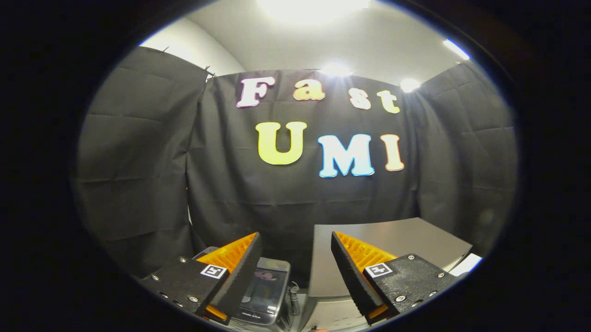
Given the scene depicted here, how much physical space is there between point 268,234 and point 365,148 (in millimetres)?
911

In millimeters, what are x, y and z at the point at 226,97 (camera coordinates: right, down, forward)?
(-545, -639, 891)

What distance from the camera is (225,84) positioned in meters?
0.892

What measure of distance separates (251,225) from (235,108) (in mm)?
929

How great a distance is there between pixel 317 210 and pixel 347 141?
55.5 centimetres

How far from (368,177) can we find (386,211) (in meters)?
0.317

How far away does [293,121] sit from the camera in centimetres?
96.8

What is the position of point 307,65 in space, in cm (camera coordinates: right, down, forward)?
(12.2, -195.3, 183.1)

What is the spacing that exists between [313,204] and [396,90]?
1367mm

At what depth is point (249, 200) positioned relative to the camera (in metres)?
0.890

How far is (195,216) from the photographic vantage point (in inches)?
30.84

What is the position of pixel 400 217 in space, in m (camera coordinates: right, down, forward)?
(0.742, 0.389, 0.896)

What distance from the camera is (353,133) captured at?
94.8 cm

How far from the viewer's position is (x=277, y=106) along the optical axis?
38.05 inches

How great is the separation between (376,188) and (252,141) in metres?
0.889

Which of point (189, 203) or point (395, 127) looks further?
point (395, 127)

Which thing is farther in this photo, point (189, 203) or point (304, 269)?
point (304, 269)

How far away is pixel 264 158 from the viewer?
933 millimetres

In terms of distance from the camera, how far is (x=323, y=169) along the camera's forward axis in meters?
0.952

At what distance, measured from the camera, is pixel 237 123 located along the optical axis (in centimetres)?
90.9
